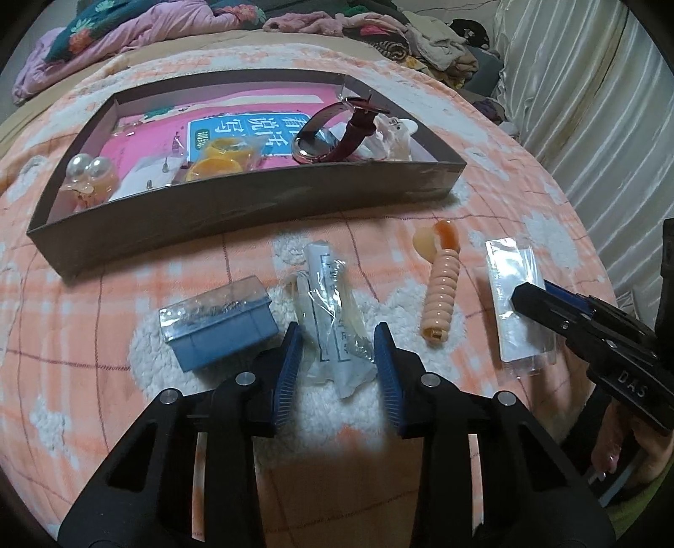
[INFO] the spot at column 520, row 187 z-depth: 29 cm.
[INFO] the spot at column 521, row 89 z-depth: 107 cm.
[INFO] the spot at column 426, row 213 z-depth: 19 cm.
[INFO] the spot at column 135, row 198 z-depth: 9 cm.
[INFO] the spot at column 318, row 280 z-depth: 11 cm.
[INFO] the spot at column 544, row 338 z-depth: 12 cm.
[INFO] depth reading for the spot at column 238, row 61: 36 cm.
